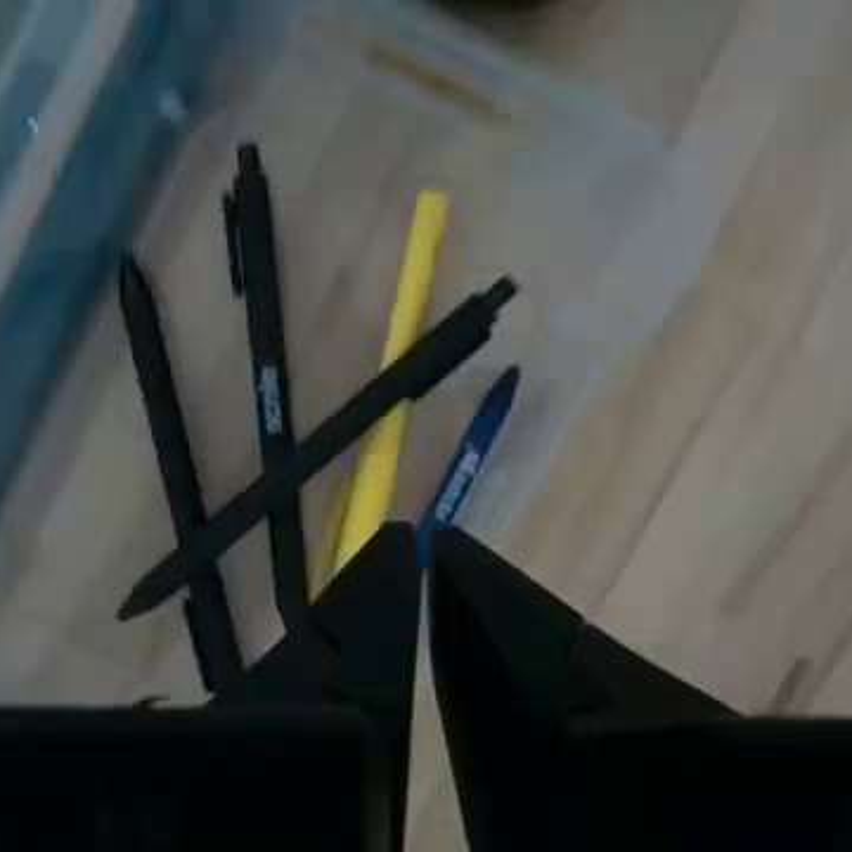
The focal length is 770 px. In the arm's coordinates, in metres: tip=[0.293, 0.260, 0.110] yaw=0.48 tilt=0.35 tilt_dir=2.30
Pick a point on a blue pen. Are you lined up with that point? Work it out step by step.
Blue pen: at (483, 429)
Going straight down, the gripper lands at: (437, 496)
Error right in the picture ~ 0.014 m
Error up in the picture ~ 0.019 m
Picture right, in the arm's axes = (cos(yaw), sin(yaw)) = (cos(0.48), sin(0.48)) = (0.887, 0.462)
Picture up, in the arm's axes = (-sin(yaw), cos(yaw)) = (-0.462, 0.887)
Move = error right * picture right + error up * picture up = 0.014 * (0.887, 0.462) + 0.019 * (-0.462, 0.887) = (0.004, 0.023) m
Target = tip + move = (0.293, 0.260) + (0.004, 0.023) = (0.297, 0.283) m
Distance to move = sqrt(0.004**2 + 0.023**2) = 0.023 m
Lined up (within 0.02 m)? 0.023 >= 0.02, so no
